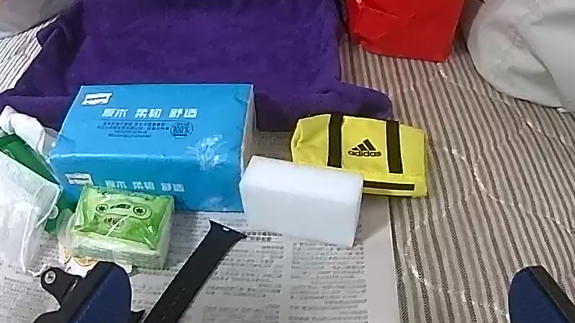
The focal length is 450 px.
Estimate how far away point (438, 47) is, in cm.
47.1
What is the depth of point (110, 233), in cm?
28.5
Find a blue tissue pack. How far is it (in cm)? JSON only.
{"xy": [160, 148], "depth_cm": 30.4}
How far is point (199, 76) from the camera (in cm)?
44.7
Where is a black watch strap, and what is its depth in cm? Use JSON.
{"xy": [175, 299], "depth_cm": 28.2}
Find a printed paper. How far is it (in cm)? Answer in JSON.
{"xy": [297, 313], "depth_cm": 28.0}
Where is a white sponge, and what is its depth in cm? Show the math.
Pixel: (305, 198)
Edge pixels: (240, 190), (360, 211)
Size in pixels = √((360 - 240)² + (211 - 190)²) = 122 px
Real size ≈ 8.3 cm
Distance from the camera = focal length · real size / size in pixels = 450 · 8.3 / 122 = 30.6 cm
